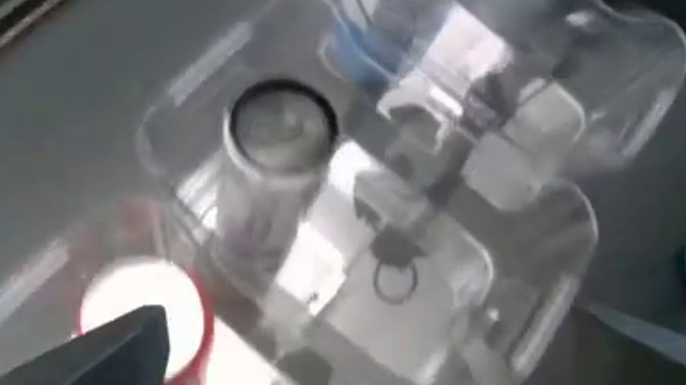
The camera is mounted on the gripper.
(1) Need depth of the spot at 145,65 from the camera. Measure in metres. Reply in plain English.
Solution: The z-distance from the camera to the spot at 145,65 is 0.451 metres.
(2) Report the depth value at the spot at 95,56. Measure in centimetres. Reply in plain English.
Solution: The spot at 95,56 appears at a camera distance of 44.4 centimetres.
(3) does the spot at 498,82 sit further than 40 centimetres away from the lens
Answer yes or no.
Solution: Yes
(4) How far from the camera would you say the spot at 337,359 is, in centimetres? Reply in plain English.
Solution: The range from the camera to the spot at 337,359 is 39.1 centimetres.
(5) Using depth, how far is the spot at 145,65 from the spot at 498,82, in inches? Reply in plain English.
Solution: The distance from the spot at 145,65 to the spot at 498,82 is 11.8 inches.
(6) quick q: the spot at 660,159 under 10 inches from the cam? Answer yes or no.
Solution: No
